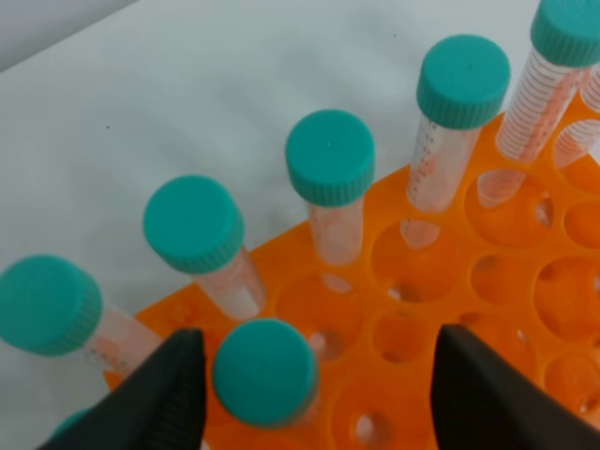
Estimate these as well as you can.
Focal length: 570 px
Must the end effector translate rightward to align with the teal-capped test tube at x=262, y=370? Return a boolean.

false

